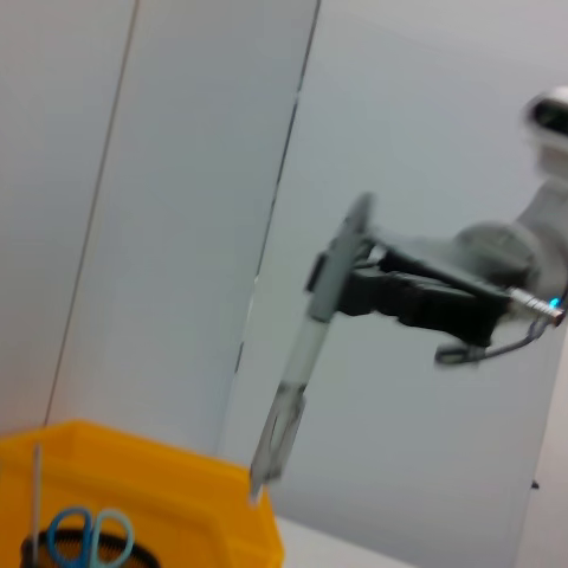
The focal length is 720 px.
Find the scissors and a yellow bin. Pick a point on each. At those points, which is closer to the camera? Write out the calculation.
Scissors: at (92, 527), depth ≈ 44.5 cm
Yellow bin: at (211, 515), depth ≈ 49.2 cm
Comparison: 44.5 < 49.2
Answer: scissors
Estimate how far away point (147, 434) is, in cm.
80.8
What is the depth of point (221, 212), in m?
0.856
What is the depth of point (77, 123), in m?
0.589
